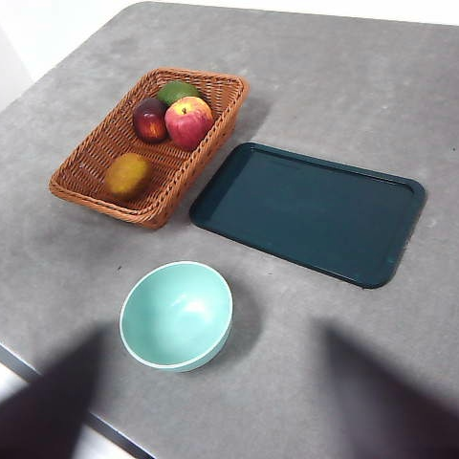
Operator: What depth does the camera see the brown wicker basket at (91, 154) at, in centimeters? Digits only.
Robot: 64
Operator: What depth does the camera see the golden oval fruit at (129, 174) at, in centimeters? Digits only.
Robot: 61
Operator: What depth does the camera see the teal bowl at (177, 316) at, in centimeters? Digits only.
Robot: 48
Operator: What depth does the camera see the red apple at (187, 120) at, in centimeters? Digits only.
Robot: 61
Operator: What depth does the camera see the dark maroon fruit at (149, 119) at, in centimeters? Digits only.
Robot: 65
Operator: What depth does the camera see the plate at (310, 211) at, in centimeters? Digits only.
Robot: 55
